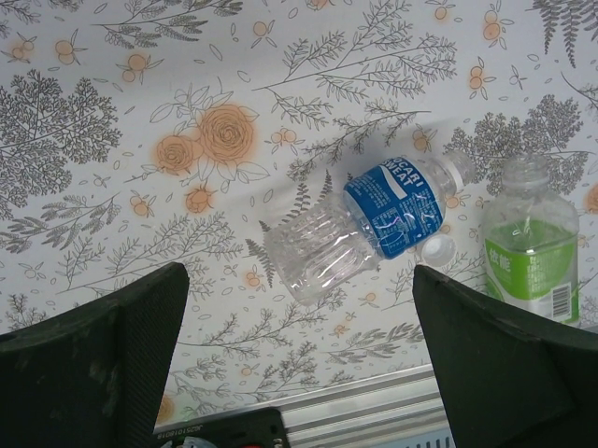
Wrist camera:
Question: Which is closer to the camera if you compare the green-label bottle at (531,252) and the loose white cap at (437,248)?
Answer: green-label bottle

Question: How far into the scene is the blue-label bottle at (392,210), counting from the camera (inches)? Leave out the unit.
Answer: 9.6

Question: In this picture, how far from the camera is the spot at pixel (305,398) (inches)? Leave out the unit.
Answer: 14.3

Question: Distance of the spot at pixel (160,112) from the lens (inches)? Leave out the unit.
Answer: 10.5

